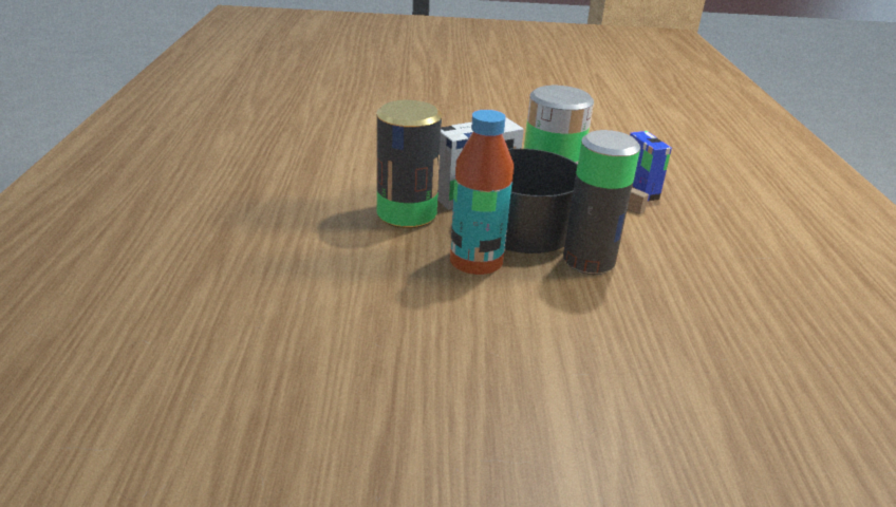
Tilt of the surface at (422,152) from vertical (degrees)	0 degrees
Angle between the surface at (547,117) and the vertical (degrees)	0 degrees
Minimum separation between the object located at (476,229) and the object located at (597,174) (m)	0.061 m
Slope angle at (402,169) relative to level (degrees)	90 degrees
